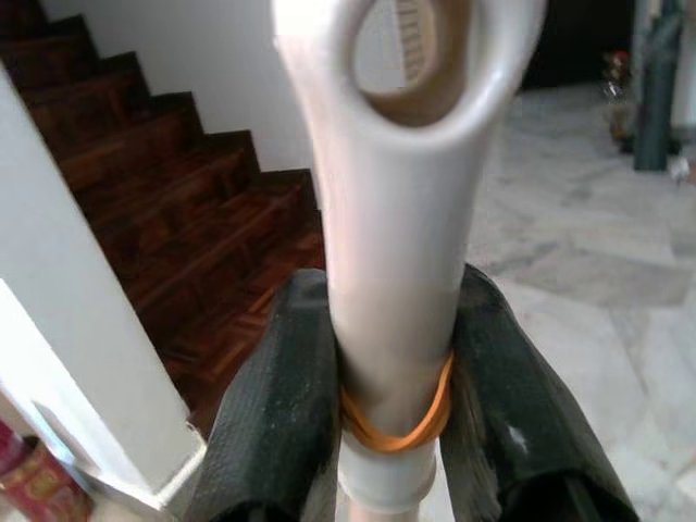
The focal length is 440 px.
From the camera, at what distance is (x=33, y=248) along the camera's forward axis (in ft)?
2.124

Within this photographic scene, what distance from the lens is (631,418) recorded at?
911 millimetres

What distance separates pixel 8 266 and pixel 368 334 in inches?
29.21

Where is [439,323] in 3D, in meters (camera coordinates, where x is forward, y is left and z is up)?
(0.064, -0.012, -0.009)

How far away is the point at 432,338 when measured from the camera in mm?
65

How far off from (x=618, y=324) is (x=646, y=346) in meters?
0.095

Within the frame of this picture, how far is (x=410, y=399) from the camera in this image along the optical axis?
0.070 meters

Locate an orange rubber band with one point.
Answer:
(396, 443)

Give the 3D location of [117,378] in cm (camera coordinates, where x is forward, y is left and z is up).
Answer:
(78.3, 41.9, -21.3)

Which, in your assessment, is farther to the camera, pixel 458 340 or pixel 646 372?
pixel 646 372

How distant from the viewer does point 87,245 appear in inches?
28.23

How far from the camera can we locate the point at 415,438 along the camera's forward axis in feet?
0.229

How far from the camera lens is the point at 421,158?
0.071m

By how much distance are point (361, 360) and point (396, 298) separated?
14 mm

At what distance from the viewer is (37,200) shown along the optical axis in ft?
2.120

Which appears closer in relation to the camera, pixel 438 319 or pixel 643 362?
pixel 438 319

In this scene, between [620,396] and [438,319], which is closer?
[438,319]

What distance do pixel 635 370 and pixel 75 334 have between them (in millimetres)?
1142
